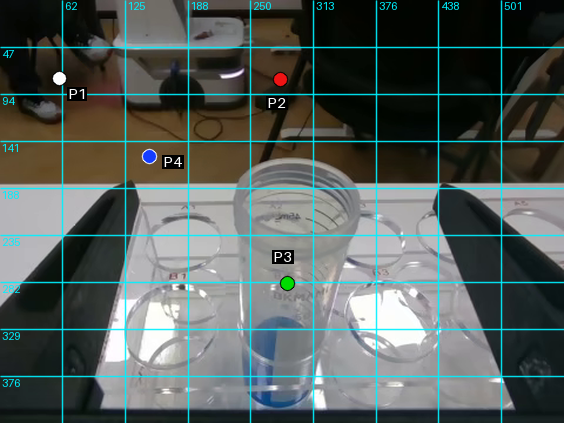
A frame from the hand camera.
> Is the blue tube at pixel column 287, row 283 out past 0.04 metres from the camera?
yes
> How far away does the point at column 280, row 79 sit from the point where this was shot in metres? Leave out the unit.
2.08
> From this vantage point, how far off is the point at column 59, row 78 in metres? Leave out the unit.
1.95
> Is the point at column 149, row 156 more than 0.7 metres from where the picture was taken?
yes
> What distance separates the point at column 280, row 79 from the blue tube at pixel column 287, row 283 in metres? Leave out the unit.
2.13
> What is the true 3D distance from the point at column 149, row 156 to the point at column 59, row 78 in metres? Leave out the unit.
0.96
